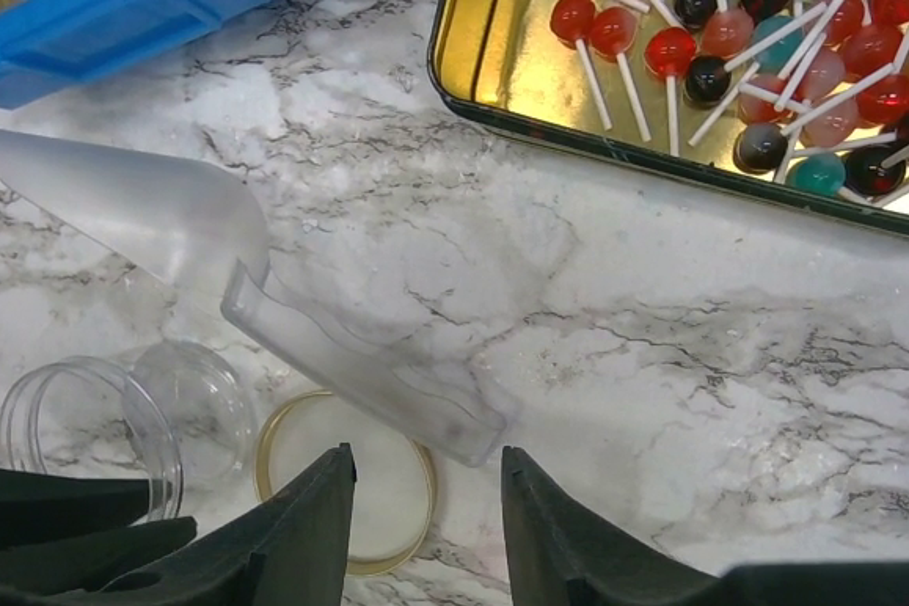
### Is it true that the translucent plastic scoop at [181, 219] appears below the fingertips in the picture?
No.

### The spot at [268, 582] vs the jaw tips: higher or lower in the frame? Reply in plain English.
The spot at [268, 582] is lower in the frame.

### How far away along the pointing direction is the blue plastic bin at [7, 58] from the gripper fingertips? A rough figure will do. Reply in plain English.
Looking down the gripper's axis, the fingertips are behind the blue plastic bin at [7, 58] by 6 inches.

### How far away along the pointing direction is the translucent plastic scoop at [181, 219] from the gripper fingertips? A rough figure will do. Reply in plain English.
Looking down the gripper's axis, the fingertips are behind the translucent plastic scoop at [181, 219] by 4 inches.

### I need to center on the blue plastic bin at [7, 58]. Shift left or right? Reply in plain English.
With the gripper as reference, the blue plastic bin at [7, 58] sits to the left.

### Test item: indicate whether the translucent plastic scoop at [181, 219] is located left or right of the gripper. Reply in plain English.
In the photo, the translucent plastic scoop at [181, 219] is found to the left of the gripper.

